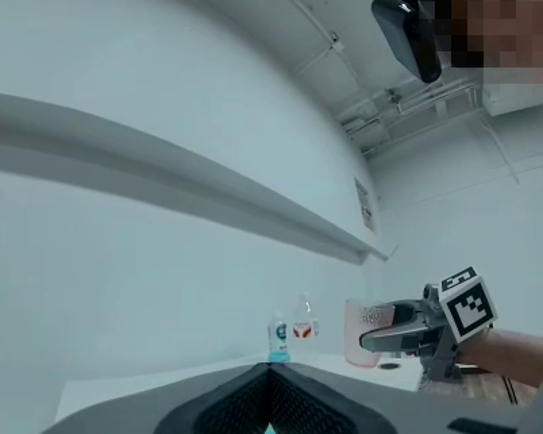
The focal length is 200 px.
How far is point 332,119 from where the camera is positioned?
7.422 ft

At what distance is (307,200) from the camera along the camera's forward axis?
3.844ft

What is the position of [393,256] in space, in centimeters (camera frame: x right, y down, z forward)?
(152.9, 43.2, 230.2)

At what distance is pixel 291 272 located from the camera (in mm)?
1095

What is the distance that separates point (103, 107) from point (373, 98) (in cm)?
244.7

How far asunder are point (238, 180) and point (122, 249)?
0.521 meters

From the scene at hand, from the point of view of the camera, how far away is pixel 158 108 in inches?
26.08

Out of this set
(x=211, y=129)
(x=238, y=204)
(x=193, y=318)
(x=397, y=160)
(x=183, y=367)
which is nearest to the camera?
(x=183, y=367)

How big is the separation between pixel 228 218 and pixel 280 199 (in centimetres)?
27.9

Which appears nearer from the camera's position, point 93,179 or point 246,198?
point 93,179

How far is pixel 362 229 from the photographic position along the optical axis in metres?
1.785

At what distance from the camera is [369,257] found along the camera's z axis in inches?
77.79

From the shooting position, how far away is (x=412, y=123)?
243.9cm

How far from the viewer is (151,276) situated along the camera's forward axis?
0.591 meters

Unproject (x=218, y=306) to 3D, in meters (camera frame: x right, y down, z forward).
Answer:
(-0.208, 0.337, 0.715)

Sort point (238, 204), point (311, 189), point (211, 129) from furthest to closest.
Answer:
point (311, 189) → point (238, 204) → point (211, 129)

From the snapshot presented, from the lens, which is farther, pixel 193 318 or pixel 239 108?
pixel 239 108

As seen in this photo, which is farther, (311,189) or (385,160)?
(385,160)

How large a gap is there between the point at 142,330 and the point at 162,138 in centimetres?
62.1

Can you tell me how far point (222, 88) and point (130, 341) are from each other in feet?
3.744

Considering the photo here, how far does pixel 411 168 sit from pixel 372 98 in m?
1.083

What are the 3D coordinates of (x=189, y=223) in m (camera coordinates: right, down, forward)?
(-0.317, 0.019, 0.769)

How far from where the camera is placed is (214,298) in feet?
2.357
